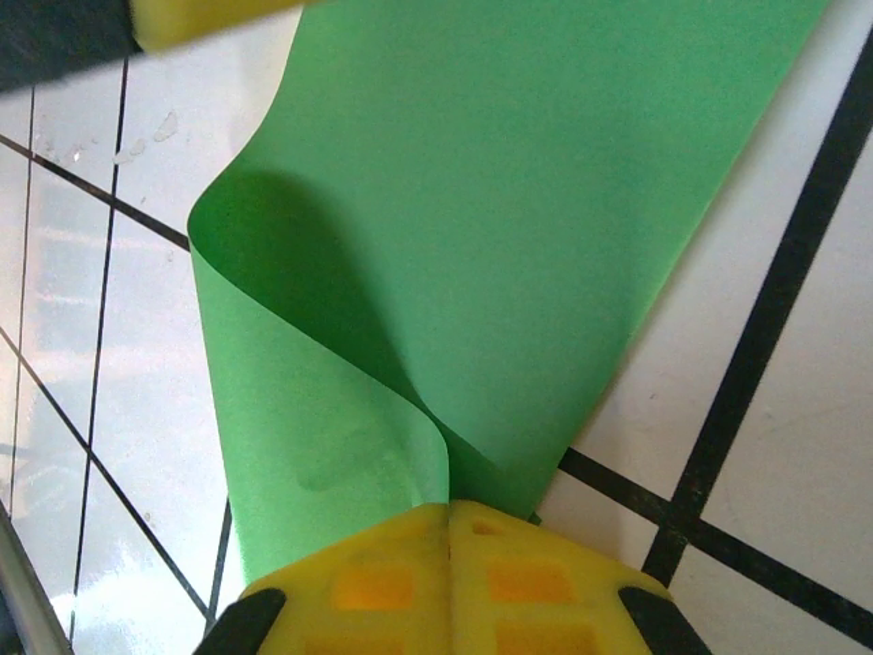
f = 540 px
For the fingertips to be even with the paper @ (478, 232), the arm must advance 1.9 centimeters.
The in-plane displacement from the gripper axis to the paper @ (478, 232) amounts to 0.5 centimeters to the right and 4.8 centimeters up.
